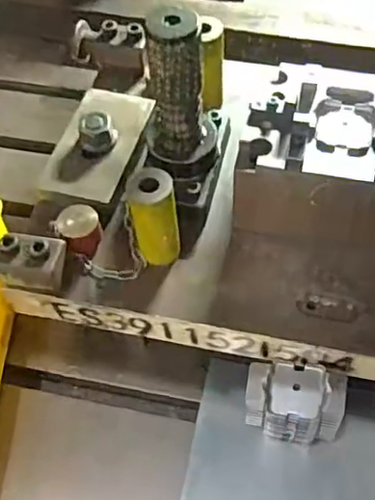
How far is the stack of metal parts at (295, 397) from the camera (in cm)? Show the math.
Edge pixels: (244, 402), (346, 402)
Actual span ≈ 10.1 cm
Span in the image = 346 − 244 = 102 px
Focal length ≈ 590 px
Distance from the camera = focal length × actual span / span in the image = 590 × 10.1 / 102 = 58.4 cm
